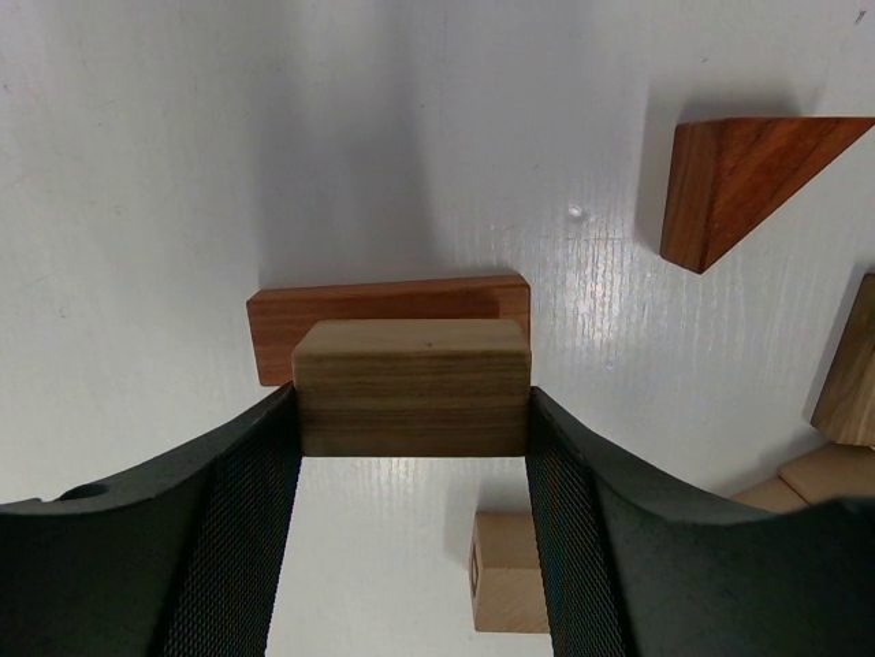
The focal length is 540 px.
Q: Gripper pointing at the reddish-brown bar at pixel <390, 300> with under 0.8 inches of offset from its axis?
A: Yes
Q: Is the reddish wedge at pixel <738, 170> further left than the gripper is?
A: No
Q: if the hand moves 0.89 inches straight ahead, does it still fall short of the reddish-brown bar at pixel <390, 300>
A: Yes
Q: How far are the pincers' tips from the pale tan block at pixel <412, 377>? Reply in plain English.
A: 0.7 inches in a straight line.
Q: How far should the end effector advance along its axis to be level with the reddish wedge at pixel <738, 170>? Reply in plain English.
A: About 1.7 inches, forward only.
